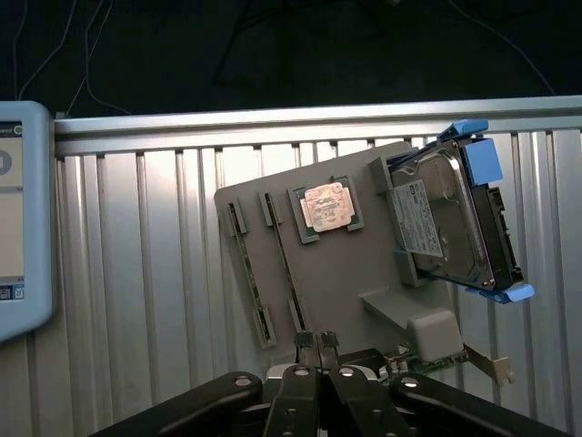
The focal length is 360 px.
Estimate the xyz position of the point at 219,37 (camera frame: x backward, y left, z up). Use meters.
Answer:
(-1.179, 0.233, 0.614)

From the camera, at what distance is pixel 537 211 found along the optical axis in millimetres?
386

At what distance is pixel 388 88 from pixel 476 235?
1.106m

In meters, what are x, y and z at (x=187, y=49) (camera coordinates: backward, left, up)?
(-1.176, 0.338, 0.573)

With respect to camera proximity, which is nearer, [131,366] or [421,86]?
[131,366]

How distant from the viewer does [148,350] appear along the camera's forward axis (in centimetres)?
35.8

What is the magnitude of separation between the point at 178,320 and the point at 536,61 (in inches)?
59.58

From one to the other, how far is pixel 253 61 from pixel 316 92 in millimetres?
231

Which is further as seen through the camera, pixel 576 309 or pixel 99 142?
pixel 576 309

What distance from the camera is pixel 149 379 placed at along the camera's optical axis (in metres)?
0.358

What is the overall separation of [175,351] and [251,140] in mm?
228

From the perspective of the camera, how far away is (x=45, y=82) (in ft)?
3.863

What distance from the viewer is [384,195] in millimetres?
369

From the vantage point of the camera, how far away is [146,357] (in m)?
0.358

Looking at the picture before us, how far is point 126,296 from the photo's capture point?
359mm

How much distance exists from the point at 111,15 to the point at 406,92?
1.027m

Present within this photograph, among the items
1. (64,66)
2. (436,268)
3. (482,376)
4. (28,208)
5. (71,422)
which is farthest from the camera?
(64,66)

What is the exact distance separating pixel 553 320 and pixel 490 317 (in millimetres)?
71

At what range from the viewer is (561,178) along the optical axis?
0.388 m

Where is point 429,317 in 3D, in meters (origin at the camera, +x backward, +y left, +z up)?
(-0.233, -0.091, -0.062)

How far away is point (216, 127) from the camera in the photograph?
1.208 feet

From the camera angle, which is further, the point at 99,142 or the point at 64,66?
the point at 64,66

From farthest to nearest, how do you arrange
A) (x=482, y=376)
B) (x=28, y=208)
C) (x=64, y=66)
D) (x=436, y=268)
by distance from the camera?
1. (x=64, y=66)
2. (x=482, y=376)
3. (x=28, y=208)
4. (x=436, y=268)
